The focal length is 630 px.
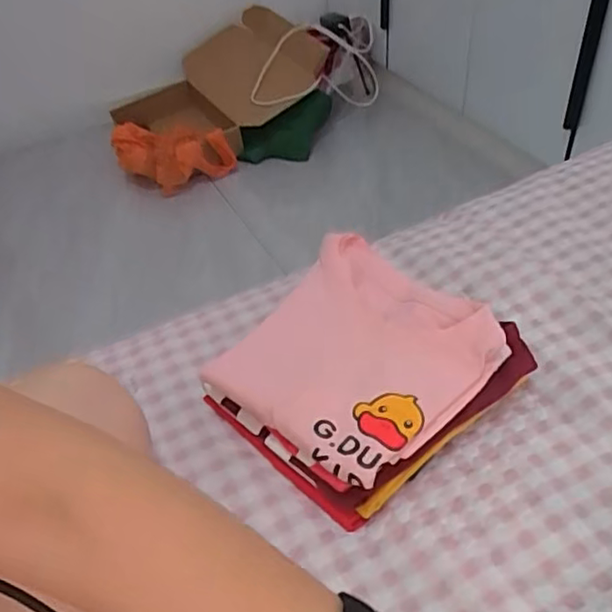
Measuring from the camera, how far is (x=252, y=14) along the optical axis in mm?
1819

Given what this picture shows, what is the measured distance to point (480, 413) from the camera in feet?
1.793

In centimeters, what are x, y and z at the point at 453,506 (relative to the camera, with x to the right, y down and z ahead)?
(11.5, 15.6, 48.8)

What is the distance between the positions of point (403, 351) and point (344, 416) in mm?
87

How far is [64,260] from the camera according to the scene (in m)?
1.896

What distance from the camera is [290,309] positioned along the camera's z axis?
620 millimetres

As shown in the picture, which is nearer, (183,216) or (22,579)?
(22,579)

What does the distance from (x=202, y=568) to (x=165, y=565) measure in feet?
0.051

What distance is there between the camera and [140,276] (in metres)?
1.816

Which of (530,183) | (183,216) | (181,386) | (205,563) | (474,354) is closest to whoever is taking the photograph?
(205,563)

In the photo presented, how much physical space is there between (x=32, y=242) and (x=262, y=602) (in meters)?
1.865

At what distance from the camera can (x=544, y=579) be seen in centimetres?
44.1

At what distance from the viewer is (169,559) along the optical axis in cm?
26.6

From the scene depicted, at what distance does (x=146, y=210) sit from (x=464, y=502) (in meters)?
1.410

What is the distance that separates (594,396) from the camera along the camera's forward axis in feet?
1.803

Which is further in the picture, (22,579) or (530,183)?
(530,183)

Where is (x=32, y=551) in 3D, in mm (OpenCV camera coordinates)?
(-114, 103, 262)

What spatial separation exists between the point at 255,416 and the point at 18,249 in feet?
5.564

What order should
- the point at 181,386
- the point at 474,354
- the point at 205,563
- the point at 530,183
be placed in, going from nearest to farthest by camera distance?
1. the point at 205,563
2. the point at 474,354
3. the point at 181,386
4. the point at 530,183

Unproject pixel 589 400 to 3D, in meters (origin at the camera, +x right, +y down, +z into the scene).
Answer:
(0.248, 0.082, 0.548)

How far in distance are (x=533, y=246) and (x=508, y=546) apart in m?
0.359

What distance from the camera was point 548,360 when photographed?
1.903 feet

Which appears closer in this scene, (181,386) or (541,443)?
(541,443)
